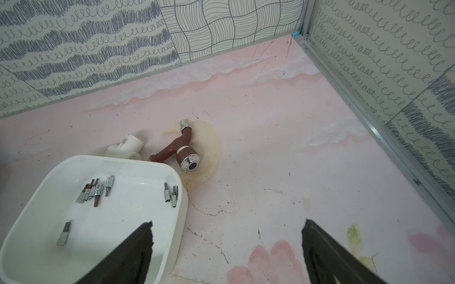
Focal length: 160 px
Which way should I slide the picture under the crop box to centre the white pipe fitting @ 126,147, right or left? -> right
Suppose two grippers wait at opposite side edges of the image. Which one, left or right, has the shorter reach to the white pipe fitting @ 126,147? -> left
